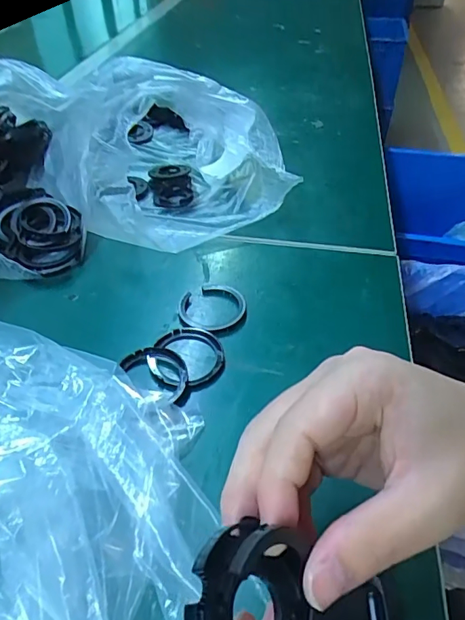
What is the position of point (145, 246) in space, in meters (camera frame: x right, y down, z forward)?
(-0.075, -0.054, 0.414)

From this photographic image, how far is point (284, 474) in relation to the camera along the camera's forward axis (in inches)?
6.47

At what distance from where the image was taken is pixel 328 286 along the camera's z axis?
1.274ft

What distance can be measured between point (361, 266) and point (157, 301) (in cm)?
17.3

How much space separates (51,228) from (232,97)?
0.675 ft

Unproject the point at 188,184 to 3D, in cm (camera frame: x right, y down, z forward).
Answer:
(-4.4, -12.6, 48.1)

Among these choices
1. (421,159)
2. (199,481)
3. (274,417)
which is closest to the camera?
(274,417)

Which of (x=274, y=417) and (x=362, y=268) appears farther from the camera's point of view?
(x=362, y=268)

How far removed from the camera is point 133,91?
16.95 inches

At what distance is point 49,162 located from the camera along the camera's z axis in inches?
18.63

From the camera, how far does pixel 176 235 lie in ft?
1.41

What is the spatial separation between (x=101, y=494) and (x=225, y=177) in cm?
32.9

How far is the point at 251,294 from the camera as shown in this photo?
375 mm

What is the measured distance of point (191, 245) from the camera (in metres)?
0.42

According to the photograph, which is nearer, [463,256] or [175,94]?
[175,94]

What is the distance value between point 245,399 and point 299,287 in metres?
0.12

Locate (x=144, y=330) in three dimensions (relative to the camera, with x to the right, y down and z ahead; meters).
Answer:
(-0.064, 0.015, 0.350)

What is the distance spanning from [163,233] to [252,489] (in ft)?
0.96

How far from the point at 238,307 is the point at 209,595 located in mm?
238

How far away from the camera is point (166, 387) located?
0.31 meters

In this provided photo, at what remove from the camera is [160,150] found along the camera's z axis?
1.749 ft

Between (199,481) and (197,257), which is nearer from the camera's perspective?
(199,481)

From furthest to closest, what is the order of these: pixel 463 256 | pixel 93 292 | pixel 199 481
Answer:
1. pixel 463 256
2. pixel 93 292
3. pixel 199 481
